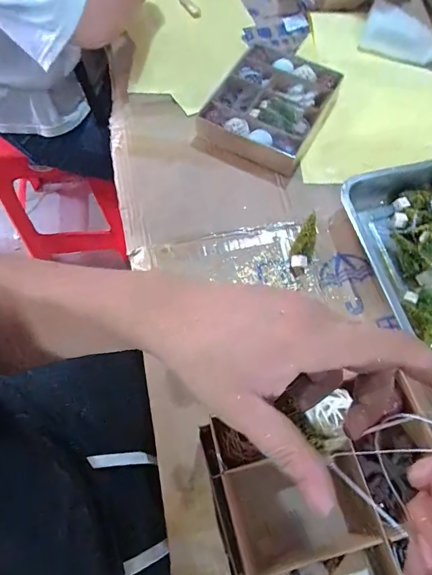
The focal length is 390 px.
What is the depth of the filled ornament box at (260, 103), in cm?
63.8
